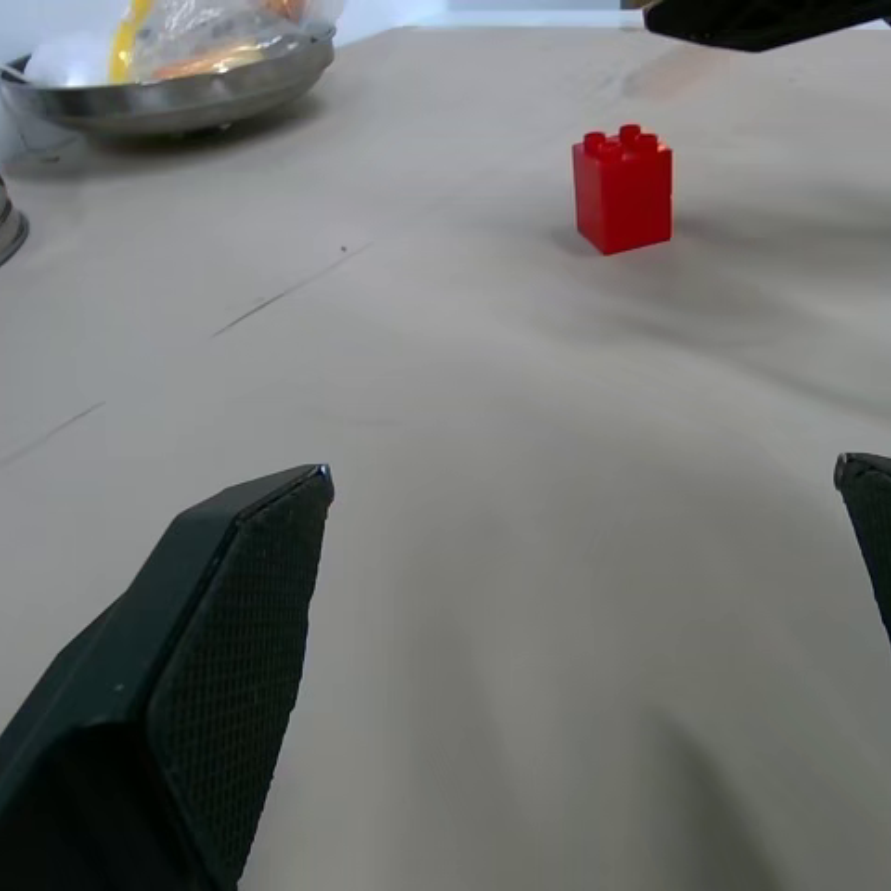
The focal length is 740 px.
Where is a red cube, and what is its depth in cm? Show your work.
Position in the image: (622, 186)
Edge pixels: (620, 126), (629, 252)
Size in the image = √((629 - 620)² + (252 - 126)²) = 126 px
Physical size ≈ 4.7 cm
Distance = focal length × physical size / size in the image = 740 × 4.7 / 126 = 27.6 cm
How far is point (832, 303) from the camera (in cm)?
23.9
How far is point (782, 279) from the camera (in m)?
0.256
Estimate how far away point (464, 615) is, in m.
0.156
